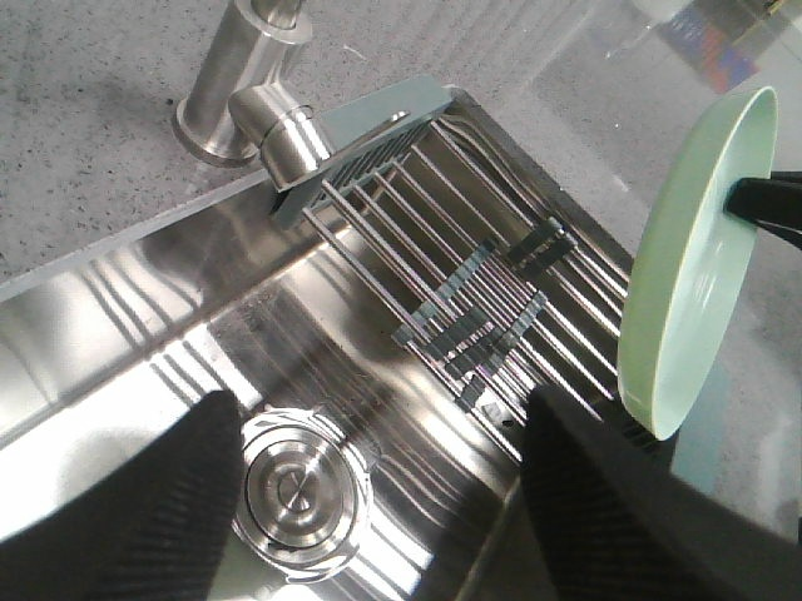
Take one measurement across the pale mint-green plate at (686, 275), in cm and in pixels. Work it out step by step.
Physical size ~ 15.4 cm
Endpoints: (640, 422), (745, 93)
Size in pixels = sqrt((745 - 640)**2 + (422 - 93)**2) = 345 px
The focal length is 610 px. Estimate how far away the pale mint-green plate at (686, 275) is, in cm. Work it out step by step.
Distance from the camera = focal length * physical size / size in pixels = 610 * 15.4 / 345 = 27.2 cm
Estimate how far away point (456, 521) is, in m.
0.528
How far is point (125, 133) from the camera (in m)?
0.347
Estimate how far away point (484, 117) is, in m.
0.610
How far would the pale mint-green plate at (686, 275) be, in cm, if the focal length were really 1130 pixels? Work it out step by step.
Distance from the camera = focal length * physical size / size in pixels = 1130 * 15.4 / 345 = 50.4 cm
